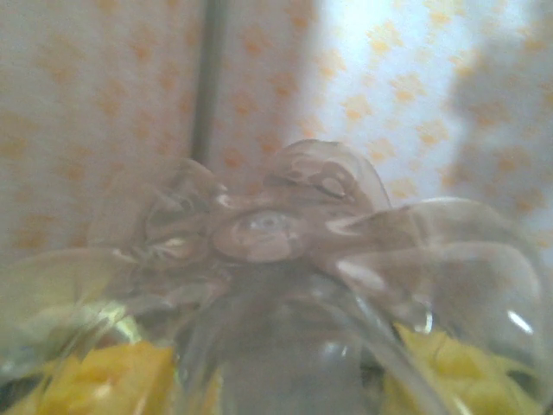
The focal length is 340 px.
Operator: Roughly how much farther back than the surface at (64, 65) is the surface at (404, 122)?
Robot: About 25.8 cm.
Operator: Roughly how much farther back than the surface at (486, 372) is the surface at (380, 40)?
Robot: About 49.6 cm.
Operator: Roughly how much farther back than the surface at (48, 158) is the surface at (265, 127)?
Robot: About 31.5 cm.
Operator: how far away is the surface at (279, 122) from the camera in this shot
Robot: About 68.1 cm.
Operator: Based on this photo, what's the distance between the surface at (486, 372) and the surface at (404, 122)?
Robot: About 61.6 cm.
